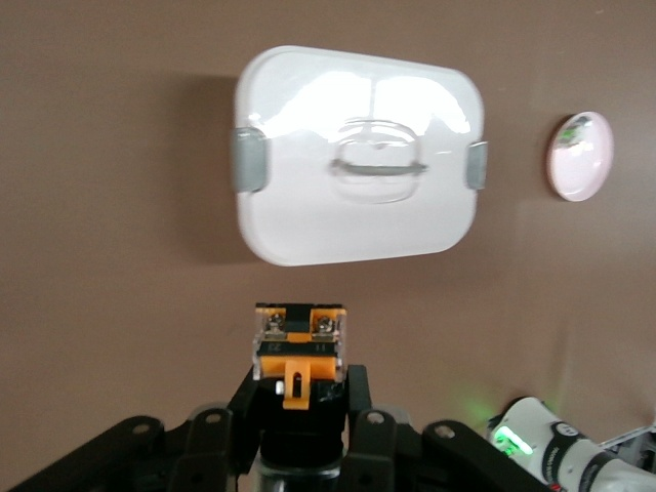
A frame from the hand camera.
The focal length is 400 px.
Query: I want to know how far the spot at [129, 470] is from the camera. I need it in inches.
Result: approximately 4.0 in
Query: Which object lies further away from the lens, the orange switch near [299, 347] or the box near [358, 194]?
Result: the box
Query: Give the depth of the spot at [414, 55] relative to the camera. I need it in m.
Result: approximately 0.638 m
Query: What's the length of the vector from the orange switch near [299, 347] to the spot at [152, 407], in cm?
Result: approximately 54.9 cm
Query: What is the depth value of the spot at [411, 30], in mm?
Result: approximately 626 mm
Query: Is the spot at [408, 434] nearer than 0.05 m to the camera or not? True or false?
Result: false
